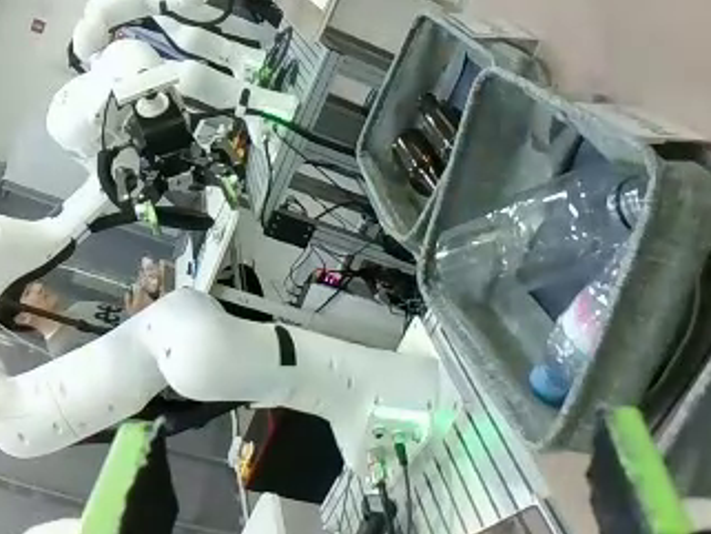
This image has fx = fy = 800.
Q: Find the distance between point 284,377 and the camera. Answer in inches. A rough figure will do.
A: 41 inches
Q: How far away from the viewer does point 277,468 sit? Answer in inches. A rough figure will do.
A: 86 inches
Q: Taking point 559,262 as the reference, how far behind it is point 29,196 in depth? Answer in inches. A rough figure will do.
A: 199 inches
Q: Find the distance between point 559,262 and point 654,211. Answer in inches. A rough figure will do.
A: 10 inches
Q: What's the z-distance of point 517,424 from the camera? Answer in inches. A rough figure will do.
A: 22 inches
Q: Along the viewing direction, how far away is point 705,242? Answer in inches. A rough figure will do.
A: 18 inches
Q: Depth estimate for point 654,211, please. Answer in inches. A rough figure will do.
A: 18 inches
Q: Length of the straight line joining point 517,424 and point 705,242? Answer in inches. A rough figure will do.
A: 7 inches
